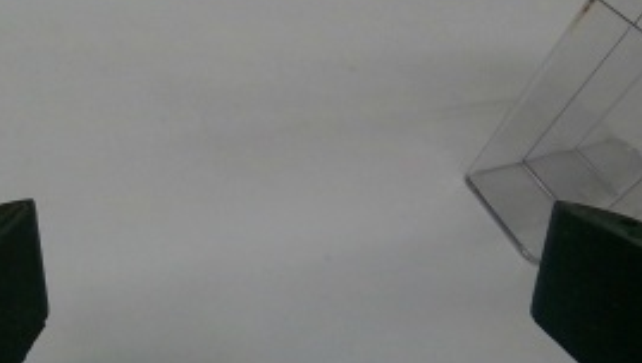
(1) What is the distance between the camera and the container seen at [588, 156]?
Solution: Around 22.7 cm.
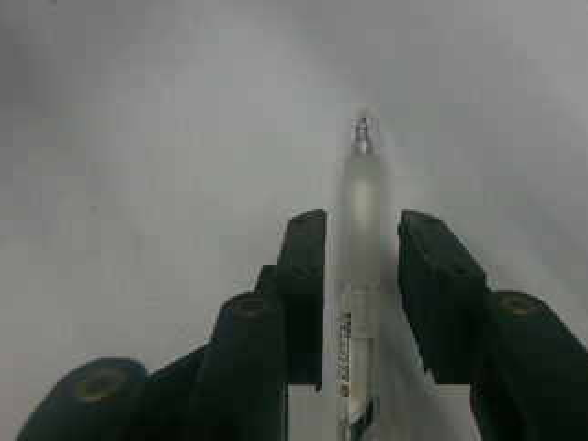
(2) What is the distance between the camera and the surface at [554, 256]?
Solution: Around 11.1 cm.
